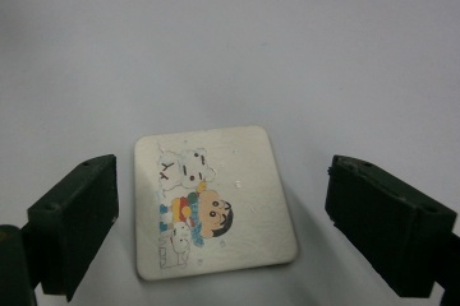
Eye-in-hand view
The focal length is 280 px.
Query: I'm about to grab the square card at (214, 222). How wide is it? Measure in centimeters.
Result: Around 5.8 cm across.
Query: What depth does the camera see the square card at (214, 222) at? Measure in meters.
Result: I'd say 0.102 m.
